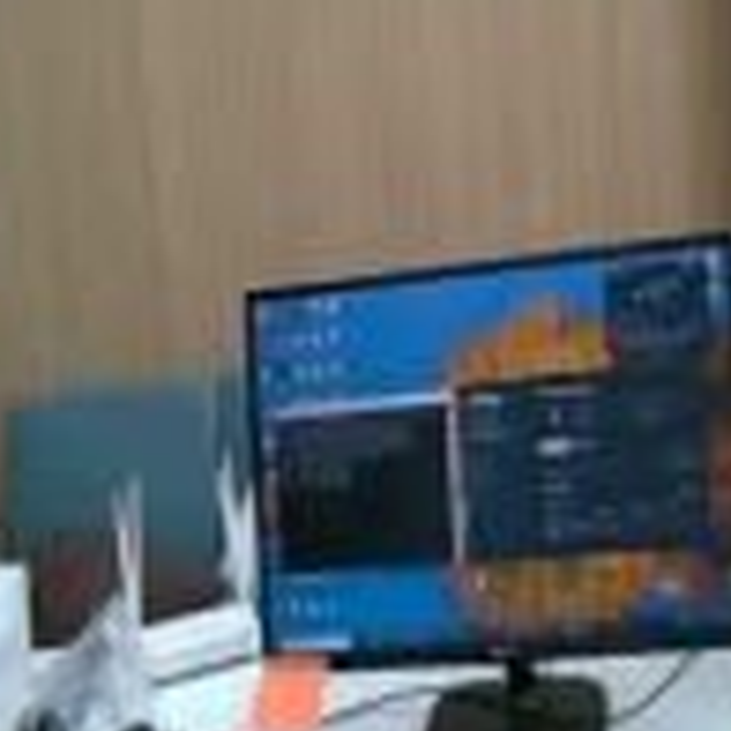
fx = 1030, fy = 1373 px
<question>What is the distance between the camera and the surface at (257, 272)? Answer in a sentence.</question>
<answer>In this image, the depth of the surface at (257, 272) is roughly 280 cm.</answer>
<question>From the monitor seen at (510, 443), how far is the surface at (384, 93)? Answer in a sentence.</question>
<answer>A straight line from the monitor seen at (510, 443) to the surface at (384, 93) would be 173 cm long.</answer>
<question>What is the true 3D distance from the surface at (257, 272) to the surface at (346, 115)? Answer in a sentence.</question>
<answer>The distance of the surface at (257, 272) from the surface at (346, 115) is about 40 cm.</answer>
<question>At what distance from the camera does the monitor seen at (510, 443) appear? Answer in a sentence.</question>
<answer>In this image, the depth of the monitor seen at (510, 443) is roughly 108 cm.</answer>
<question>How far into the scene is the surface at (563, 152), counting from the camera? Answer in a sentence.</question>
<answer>The estimated depth of the surface at (563, 152) from the camera is 266 cm.</answer>
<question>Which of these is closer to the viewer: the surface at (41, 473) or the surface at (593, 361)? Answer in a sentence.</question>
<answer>Of the surface at (41, 473) and the surface at (593, 361), the shallower in depth is the surface at (593, 361).</answer>
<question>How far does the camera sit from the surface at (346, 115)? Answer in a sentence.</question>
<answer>The z-distance from the camera to the surface at (346, 115) is 272 cm.</answer>
